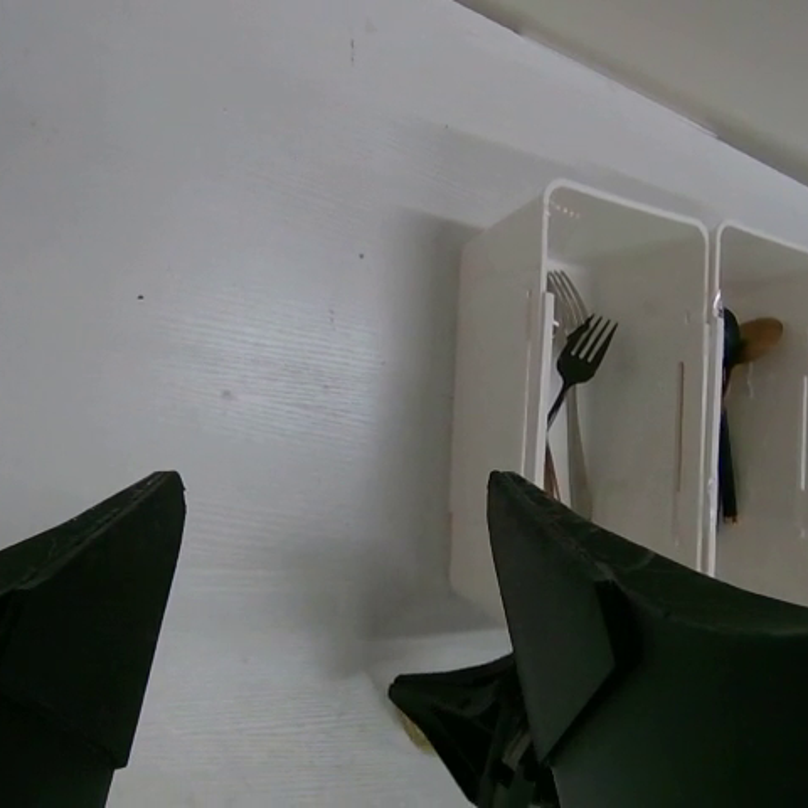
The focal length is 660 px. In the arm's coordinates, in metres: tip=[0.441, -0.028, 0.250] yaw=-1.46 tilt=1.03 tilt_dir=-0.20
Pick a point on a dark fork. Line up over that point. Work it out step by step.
Dark fork: at (584, 354)
Going straight down, the gripper lands at: (154, 469)
Gap right in the picture ≈ 0.282 m
Gap up in the picture ≈ 0.076 m
Picture right, in the arm's axes = (cos(yaw), sin(yaw)) = (cos(-1.46), sin(-1.46)) = (0.111, -0.994)
Picture up, in the arm's axes = (-sin(yaw), cos(yaw)) = (0.994, 0.111)
Move = gap right · picture right + gap up · picture up = 0.282 · (0.111, -0.994) + 0.076 · (0.994, 0.111) = (0.107, -0.272) m
Target = tip + move = (0.441, -0.028) + (0.107, -0.272) = (0.548, -0.300) m
Length of the move = √(0.107² + (-0.272)²) = 0.292 m
Lined up already (within 0.02 m)? 0.292 ≥ 0.02, so no
